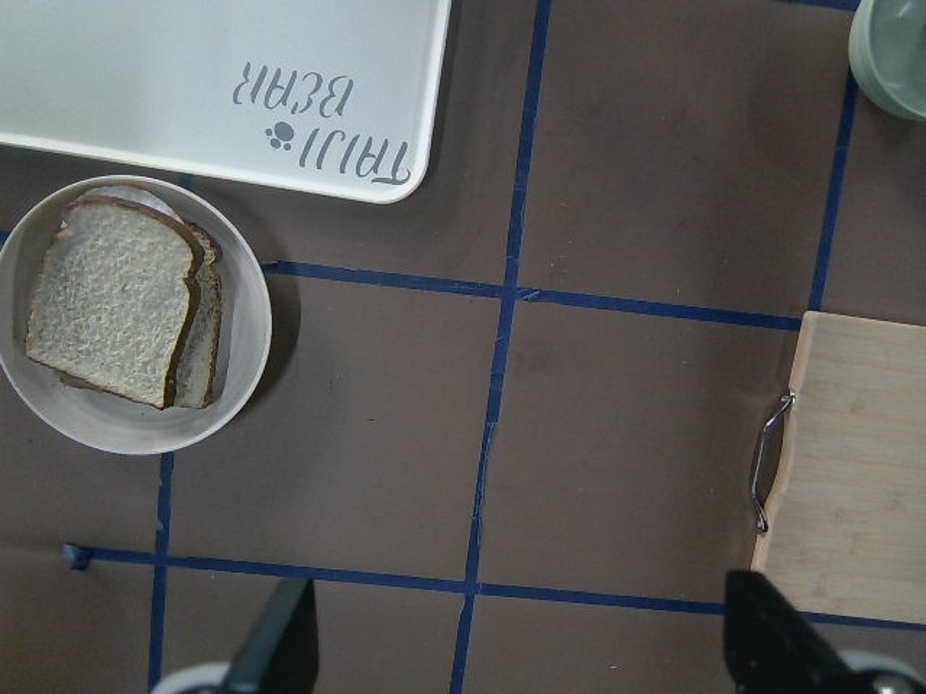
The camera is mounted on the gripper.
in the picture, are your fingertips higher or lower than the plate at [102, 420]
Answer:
Lower.
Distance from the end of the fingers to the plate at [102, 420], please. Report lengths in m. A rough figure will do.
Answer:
0.45 m.
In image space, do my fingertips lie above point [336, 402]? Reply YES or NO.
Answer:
NO.
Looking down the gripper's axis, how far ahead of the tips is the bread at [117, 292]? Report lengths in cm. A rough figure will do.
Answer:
30 cm.
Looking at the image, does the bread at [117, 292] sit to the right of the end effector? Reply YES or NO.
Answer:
NO.
